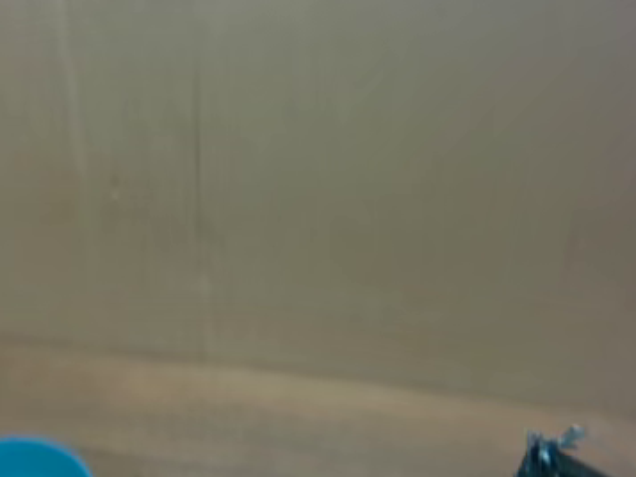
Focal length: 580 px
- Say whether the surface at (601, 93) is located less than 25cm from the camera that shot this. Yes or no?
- no
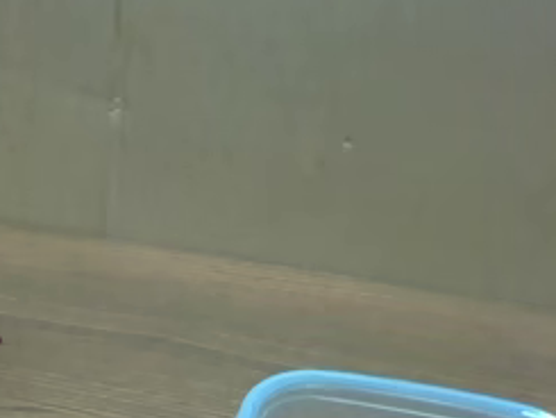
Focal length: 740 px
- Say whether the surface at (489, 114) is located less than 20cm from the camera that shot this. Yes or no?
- no
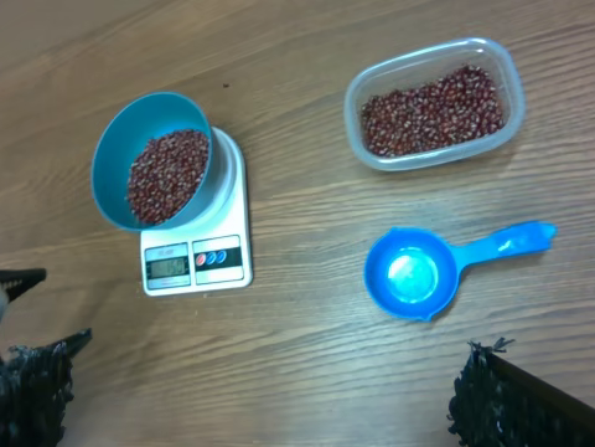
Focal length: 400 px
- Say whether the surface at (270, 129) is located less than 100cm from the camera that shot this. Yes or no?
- yes
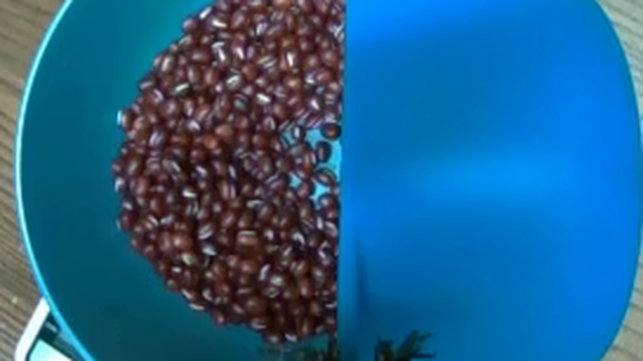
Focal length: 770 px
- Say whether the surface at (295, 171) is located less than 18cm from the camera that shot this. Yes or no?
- no
